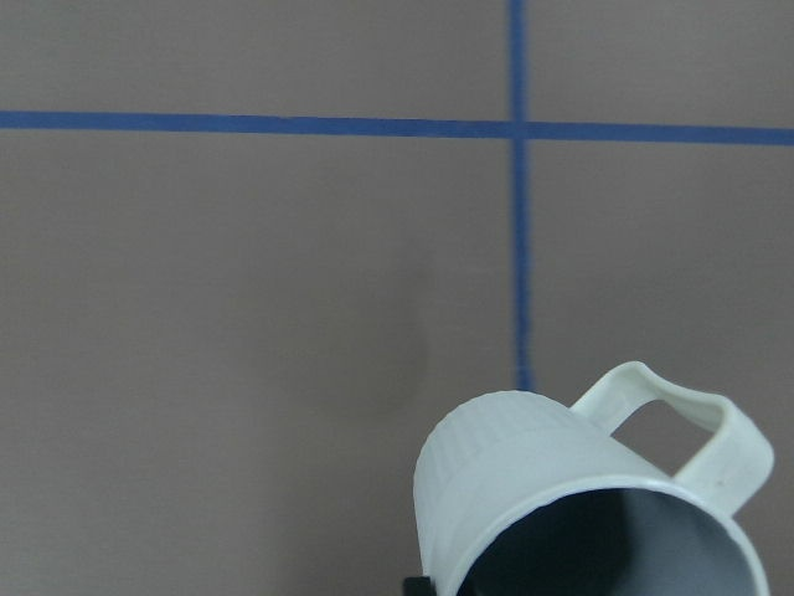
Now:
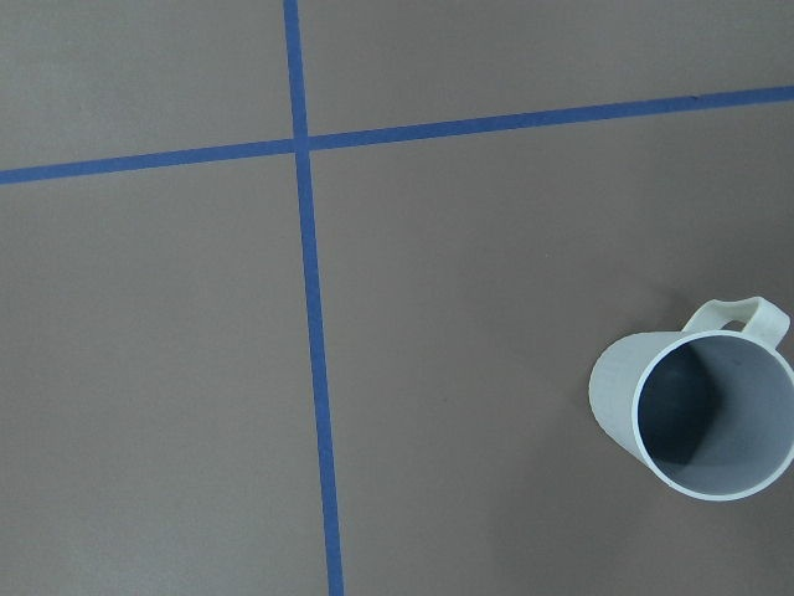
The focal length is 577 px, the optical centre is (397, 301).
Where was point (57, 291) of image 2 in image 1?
out of view
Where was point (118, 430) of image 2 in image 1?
out of view
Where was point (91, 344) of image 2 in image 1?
out of view
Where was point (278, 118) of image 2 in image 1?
out of view
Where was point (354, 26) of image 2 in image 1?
out of view
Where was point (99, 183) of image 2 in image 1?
out of view
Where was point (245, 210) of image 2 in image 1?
out of view
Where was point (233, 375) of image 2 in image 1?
out of view
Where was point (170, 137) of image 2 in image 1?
out of view
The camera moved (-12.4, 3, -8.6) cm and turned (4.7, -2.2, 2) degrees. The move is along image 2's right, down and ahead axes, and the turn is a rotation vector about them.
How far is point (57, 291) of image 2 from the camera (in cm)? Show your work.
Match in image 1: out of view, so can't triangulate
Depth by eye ≈ 40.8 cm
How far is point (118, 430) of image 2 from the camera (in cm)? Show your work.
Match in image 1: out of view, so can't triangulate
Depth by eye ≈ 40.2 cm
